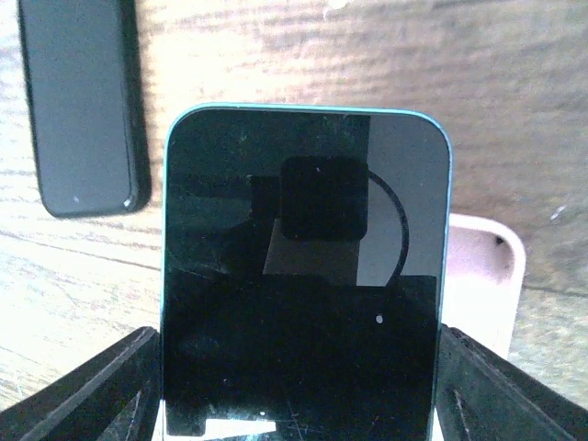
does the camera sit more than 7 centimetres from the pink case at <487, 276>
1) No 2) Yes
2) Yes
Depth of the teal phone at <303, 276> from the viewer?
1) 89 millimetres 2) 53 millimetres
1) 89 millimetres
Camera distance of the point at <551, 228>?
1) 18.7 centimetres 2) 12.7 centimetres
2) 12.7 centimetres
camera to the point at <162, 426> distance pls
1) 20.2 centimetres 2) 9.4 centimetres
2) 9.4 centimetres
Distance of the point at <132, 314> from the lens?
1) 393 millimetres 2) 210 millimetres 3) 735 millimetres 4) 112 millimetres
2) 210 millimetres
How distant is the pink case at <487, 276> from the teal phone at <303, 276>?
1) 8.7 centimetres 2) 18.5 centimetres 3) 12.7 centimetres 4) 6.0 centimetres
1) 8.7 centimetres
